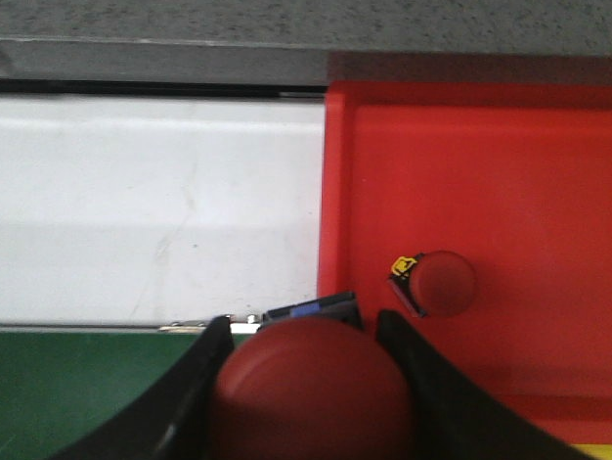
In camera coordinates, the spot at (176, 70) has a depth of 31.1 cm.
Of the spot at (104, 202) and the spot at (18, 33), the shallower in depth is the spot at (18, 33).
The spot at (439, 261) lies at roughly 28.0 cm from the camera.
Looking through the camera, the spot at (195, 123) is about 38.6 cm away.
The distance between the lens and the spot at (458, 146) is 37.2 cm.
